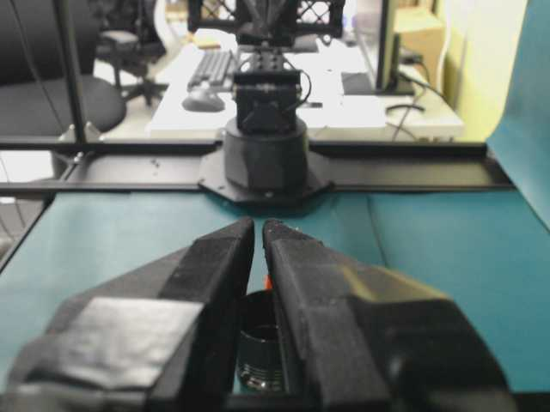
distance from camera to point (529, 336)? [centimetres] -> 55 centimetres
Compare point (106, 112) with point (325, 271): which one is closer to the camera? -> point (325, 271)
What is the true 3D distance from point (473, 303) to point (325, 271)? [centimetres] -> 56 centimetres
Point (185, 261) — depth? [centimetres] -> 9 centimetres
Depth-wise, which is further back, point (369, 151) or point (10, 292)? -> point (369, 151)
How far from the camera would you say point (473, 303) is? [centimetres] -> 60 centimetres
